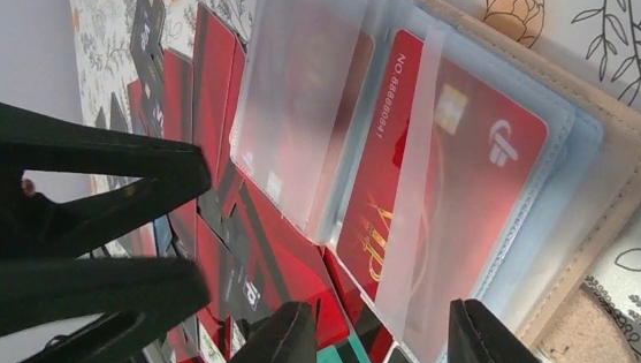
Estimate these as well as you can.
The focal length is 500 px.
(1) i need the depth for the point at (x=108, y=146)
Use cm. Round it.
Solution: 14 centimetres
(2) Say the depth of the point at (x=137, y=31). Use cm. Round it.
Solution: 39 centimetres
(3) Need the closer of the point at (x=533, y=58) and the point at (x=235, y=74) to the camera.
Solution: The point at (x=533, y=58)
